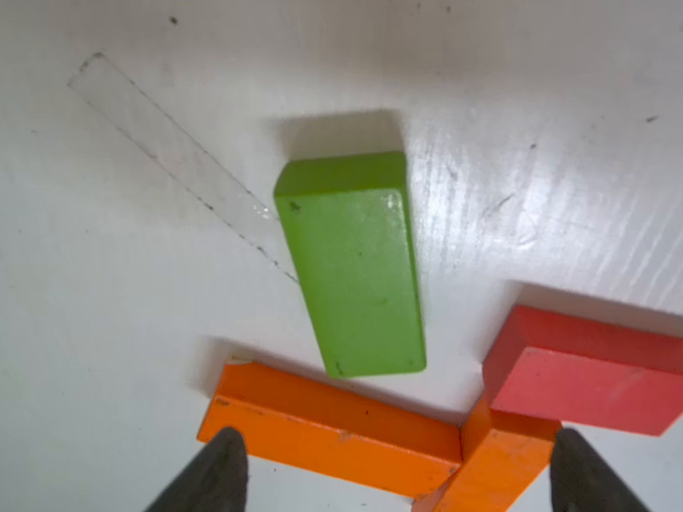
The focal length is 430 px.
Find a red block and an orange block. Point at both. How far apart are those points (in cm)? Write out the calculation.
Red block: at (576, 371), depth ≈ 12.3 cm
Orange block: at (308, 424), depth ≈ 14.1 cm
Offset across the image ≈ 8.3 cm
Depth offset = 14.1 - 12.3 = 1.8 cm
Total distance = √(offset across the image² + depth offset²) = √(8.3² + 1.8²) = 8.5 cm
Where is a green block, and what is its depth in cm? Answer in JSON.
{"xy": [343, 198], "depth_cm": 9.2}
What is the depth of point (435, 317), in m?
0.133
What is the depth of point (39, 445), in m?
0.174
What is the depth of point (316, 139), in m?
0.101
